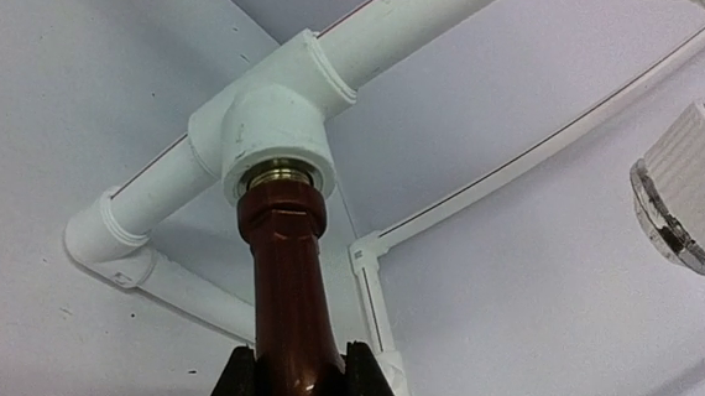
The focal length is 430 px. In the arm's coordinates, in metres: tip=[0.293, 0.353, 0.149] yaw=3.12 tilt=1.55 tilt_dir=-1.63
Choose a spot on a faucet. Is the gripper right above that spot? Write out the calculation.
Faucet: at (286, 281)
Where the gripper would land: (313, 358)
Gap right in the image ≈ -0.013 m
Gap up in the image ≈ 0.015 m
Image right, in the arm's axes = (cos(yaw), sin(yaw)) = (cos(3.12), sin(3.12)) = (-1.000, 0.022)
Image up, in the arm's axes = (-sin(yaw), cos(yaw)) = (-0.022, -1.000)
Move = gap right × image right + gap up × image up = -0.013 × (-1.000, 0.022) + 0.015 × (-0.022, -1.000) = (0.013, -0.015) m
New position = tip + move = (0.293, 0.353) + (0.013, -0.015) = (0.306, 0.338) m
Distance to move = √(0.013² + (-0.015)²) = 0.01985 m
Lined up (within 0.02 m)? 0.01985 < 0.02, so yes
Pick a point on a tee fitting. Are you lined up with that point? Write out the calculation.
Tee fitting: at (270, 136)
Where the gripper would land: (313, 358)
Gap right in the image ≈ -0.032 m
Gap up in the image ≈ 0.055 m
Image right, in the arm's axes = (cos(yaw), sin(yaw)) = (cos(3.12), sin(3.12)) = (-1.000, 0.022)
Image up, in the arm's axes = (-sin(yaw), cos(yaw)) = (-0.022, -1.000)
Move = gap right × image right + gap up × image up = -0.032 × (-1.000, 0.022) + 0.055 × (-0.022, -1.000) = (0.031, -0.056) m
New position = tip + move = (0.293, 0.353) + (0.031, -0.056) = (0.324, 0.297) m
Distance to move = √(0.031² + (-0.056)²) = 0.064 m
Lined up (within 0.02 m)? 0.064 ≥ 0.02, so no
